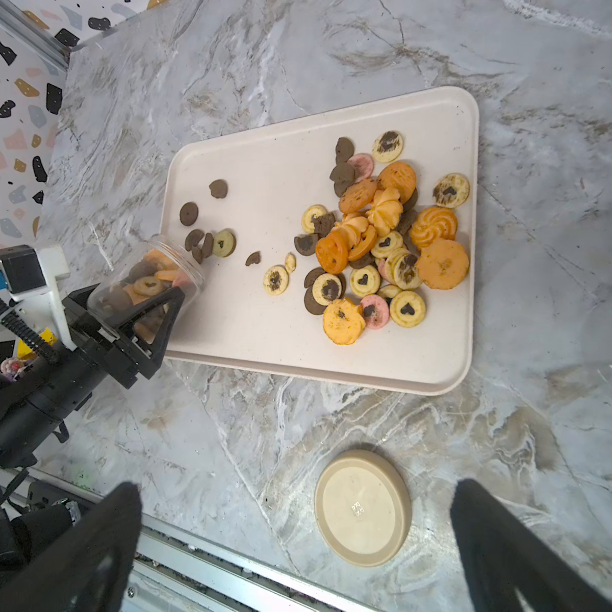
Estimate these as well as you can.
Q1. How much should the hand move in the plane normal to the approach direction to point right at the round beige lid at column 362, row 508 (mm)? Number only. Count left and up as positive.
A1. [-53, -185]

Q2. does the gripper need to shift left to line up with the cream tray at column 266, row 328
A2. yep

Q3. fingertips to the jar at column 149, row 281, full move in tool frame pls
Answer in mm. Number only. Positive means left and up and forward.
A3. [160, -55, 271]

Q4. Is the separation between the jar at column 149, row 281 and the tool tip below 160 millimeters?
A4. nope

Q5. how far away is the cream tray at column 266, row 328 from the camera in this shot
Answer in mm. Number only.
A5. 377

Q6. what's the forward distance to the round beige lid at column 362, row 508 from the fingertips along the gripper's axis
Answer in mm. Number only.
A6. 124

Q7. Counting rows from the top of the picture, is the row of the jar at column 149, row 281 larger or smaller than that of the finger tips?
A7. smaller

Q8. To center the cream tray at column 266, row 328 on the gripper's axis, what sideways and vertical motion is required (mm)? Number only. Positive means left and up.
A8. [37, -103]

